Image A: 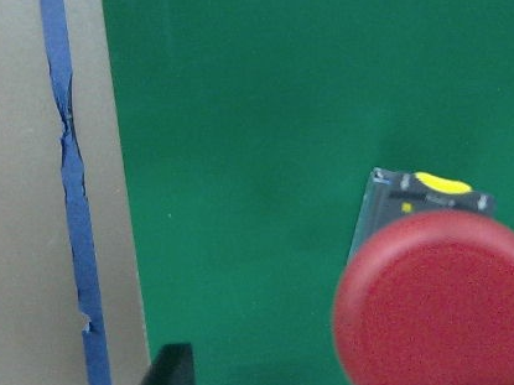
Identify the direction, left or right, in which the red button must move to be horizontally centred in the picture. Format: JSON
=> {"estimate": "left"}
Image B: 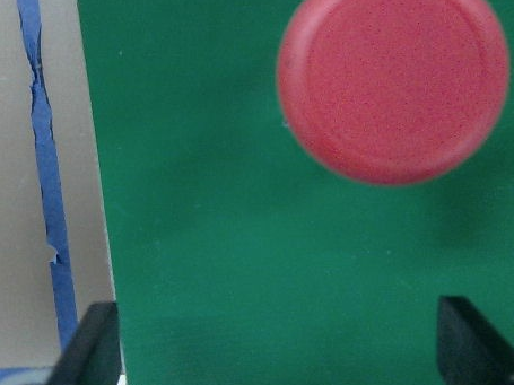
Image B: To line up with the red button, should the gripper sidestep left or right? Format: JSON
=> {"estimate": "right"}
